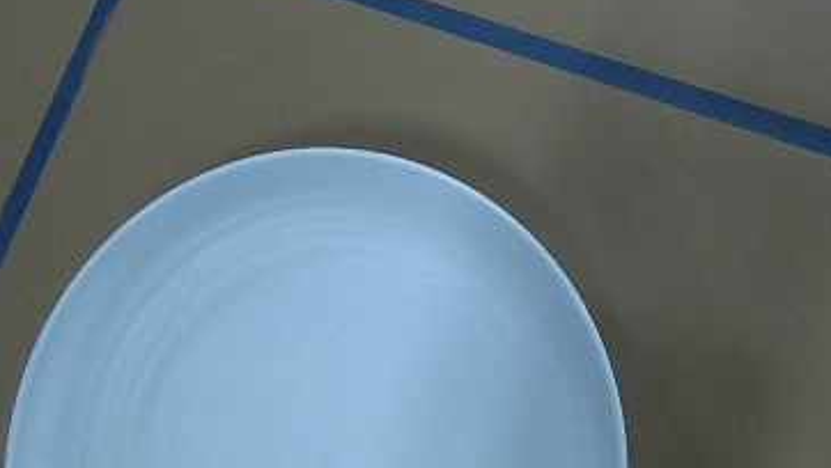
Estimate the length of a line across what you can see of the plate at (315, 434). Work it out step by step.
True size ≈ 22.8 cm
Opposite edges: (10, 429), (623, 429)
Apparent size = 623 − 10 = 613 px
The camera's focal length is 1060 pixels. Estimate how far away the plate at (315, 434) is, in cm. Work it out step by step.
Distance from the camera = focal length × true size ÷ apparent size = 1060 × 22.8 ÷ 613 = 39.4 cm
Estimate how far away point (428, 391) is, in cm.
39.6
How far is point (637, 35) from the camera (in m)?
0.416
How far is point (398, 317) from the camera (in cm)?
40.2
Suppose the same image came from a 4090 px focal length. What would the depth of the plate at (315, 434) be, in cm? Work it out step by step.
Distance from the camera = focal length × true size ÷ apparent size = 4090 × 22.8 ÷ 613 = 152.1 cm
